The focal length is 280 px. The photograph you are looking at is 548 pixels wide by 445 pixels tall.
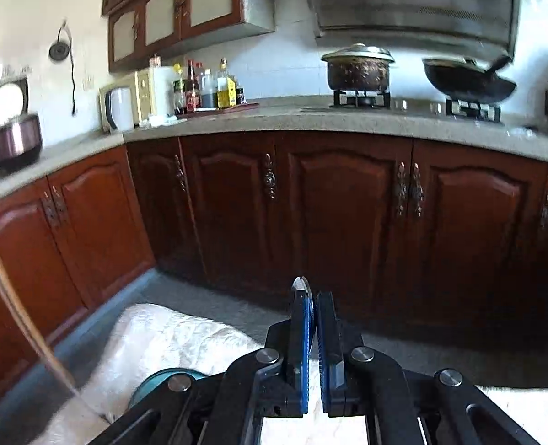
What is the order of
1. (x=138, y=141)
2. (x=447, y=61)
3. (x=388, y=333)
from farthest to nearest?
(x=138, y=141), (x=388, y=333), (x=447, y=61)

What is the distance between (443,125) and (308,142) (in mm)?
376

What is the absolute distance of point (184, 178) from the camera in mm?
1067

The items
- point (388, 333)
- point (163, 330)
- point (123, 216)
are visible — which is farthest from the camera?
point (123, 216)

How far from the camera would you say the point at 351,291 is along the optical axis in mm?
942

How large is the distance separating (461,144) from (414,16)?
68.6 cm

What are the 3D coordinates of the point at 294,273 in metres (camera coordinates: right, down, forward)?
(0.075, 0.189, 1.025)

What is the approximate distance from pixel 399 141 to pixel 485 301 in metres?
0.60

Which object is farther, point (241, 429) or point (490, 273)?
point (490, 273)

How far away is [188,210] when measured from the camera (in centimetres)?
113.6

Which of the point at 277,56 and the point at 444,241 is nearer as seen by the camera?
the point at 444,241

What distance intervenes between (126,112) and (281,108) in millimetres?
814

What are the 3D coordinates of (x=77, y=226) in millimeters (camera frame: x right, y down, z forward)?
(-854, 13, 1003)

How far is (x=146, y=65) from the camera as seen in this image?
56.69 inches

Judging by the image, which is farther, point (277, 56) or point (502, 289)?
point (277, 56)

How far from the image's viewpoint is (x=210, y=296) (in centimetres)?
130.8

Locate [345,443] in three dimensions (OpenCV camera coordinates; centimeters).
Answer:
(7.0, 24.0, 22.9)

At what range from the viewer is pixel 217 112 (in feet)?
3.71

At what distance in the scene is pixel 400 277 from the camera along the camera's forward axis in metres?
0.83

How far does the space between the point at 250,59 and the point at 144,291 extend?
4.372ft

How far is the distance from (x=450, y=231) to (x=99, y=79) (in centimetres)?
199.9

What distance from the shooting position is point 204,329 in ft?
1.20

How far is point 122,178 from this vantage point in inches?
46.55
